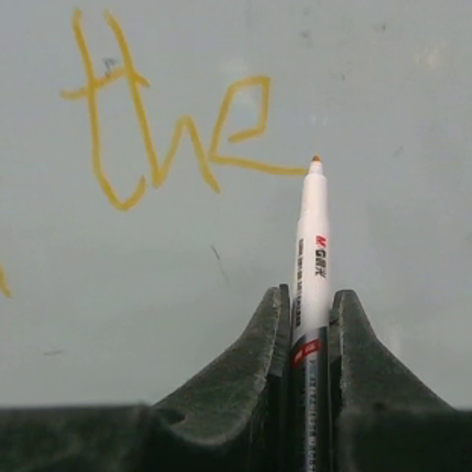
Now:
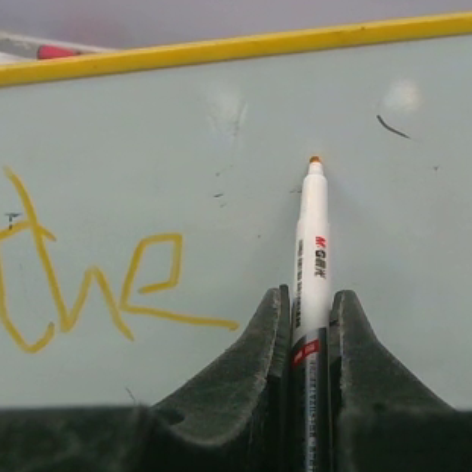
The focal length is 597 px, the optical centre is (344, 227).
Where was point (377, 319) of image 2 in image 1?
[455, 162]
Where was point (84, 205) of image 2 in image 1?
[178, 50]
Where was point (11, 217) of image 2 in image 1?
[108, 64]
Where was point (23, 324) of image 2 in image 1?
[116, 179]
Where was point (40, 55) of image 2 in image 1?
hidden
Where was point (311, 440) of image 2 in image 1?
on the gripper
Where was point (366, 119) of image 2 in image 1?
out of view
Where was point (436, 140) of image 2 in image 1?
out of view
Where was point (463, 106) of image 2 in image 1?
out of view
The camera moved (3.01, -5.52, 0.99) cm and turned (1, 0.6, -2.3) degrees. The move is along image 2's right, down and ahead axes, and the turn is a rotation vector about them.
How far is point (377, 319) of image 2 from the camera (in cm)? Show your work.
Same point in image 1: (455, 162)
Lens distortion: small
Without the rotation = (455, 162) rotated by (-1, -0.6, 2.3) degrees = (451, 177)
Disparity in y = 177 − 319 = -142 px
Pixels from centre = 177 − 227 = -50 px
Depth = (focal length × move down − pixels from centre × move ahead) ÷ disparity = (597 × (-5.52) − (-50) × 0.99) ÷ (-142) = (-3295.44 − (-49.5)) ÷ (-142) = -3245.94 ÷ (-142) = 22.9 cm
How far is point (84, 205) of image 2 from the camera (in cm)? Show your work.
Same point in image 1: (178, 50)
Lens distortion: small
Without the rotation = (178, 50) rotated by (-1, -0.6, 2.3) degrees = (179, 54)
Disparity in y = 54 − 205 = -151 px
Pixels from centre = 54 − 227 = -173 px
Depth = (focal length × move down − pixels from centre × move ahead) ÷ disparity = (597 × (-5.52) − (-173) × 0.99) ÷ (-151) = (-3295.44 − (-171.27)) ÷ (-151) = -3124.17 ÷ (-151) = 20.7 cm
